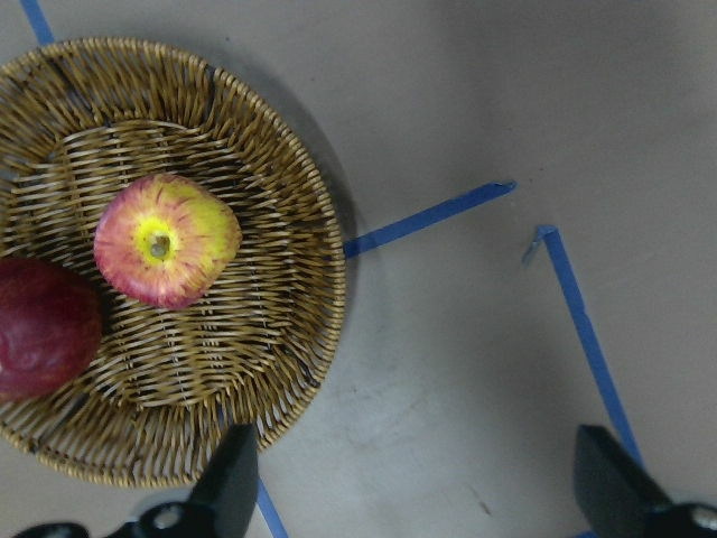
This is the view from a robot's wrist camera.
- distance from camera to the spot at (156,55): 29.1 centimetres
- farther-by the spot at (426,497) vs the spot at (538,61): 5.8 centimetres
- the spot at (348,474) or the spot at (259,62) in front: The spot at (259,62)
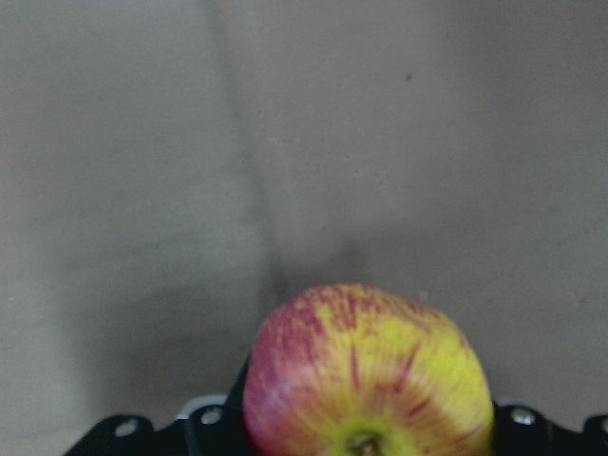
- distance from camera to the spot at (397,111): 15.5 centimetres
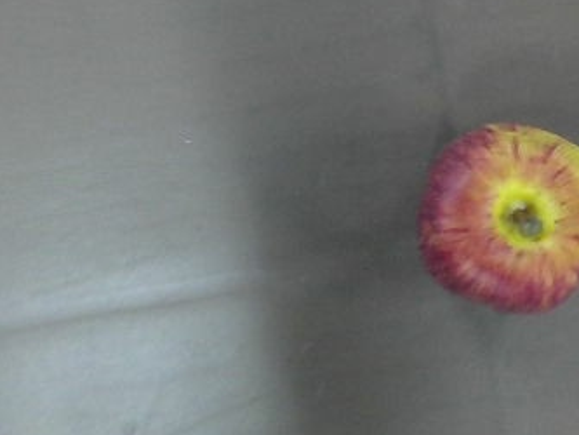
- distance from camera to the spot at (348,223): 33.6 centimetres
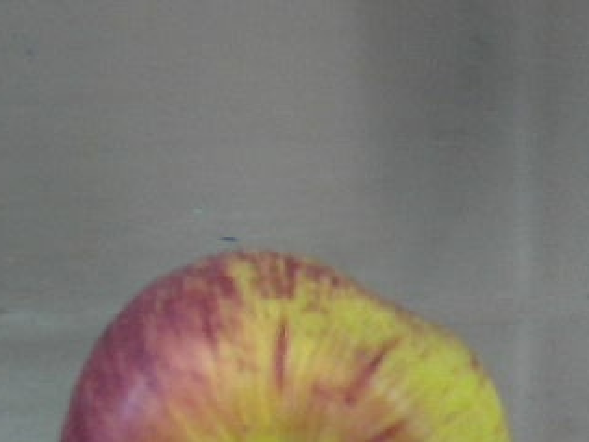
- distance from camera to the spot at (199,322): 12.1 centimetres
